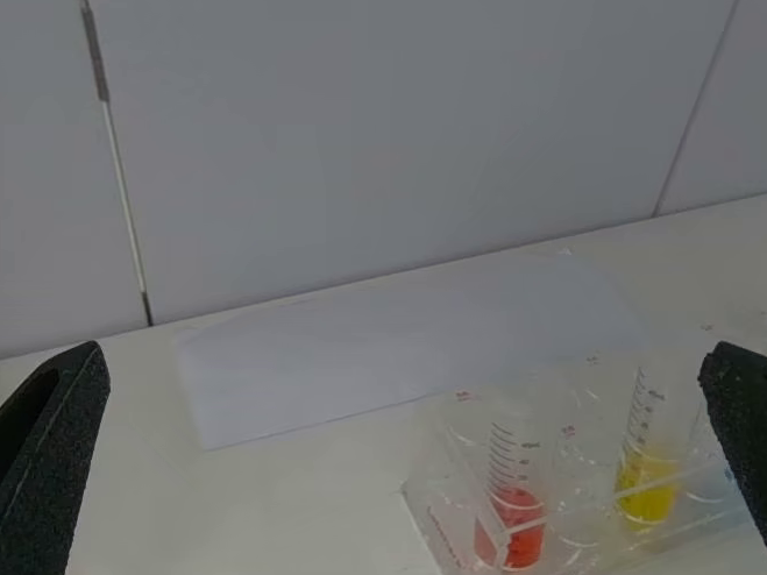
**depth of the white paper sheet**
47.3 cm

**Give an estimate of the overall length of the white paper sheet.**
30.3 cm

